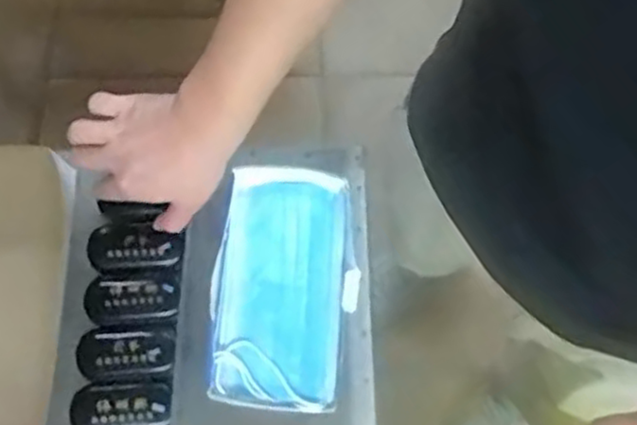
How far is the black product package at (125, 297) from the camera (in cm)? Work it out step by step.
Opposite edges: (83, 302), (180, 293)
Actual size ≈ 8.4 cm
Size in pixels = √((180 - 83)² + (302 - 293)²) = 97 px
Focal length ≈ 700 px
Depth = focal length · actual size / size in pixels = 700 · 8.4 / 97 = 60.6 cm
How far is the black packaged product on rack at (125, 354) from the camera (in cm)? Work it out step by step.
Opposite edges: (75, 356), (175, 350)
Actual size ≈ 8.4 cm
Size in pixels = √((175 - 75)² + (356 - 350)²) = 100 px
Depth = focal length · actual size / size in pixels = 700 · 8.4 / 100 = 58.8 cm
